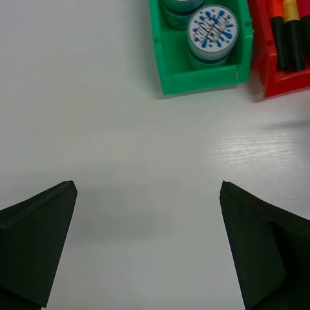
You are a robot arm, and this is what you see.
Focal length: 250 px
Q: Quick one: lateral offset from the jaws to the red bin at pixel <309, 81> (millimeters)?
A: right 215 mm
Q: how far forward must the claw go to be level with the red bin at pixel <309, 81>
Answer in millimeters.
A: 211 mm
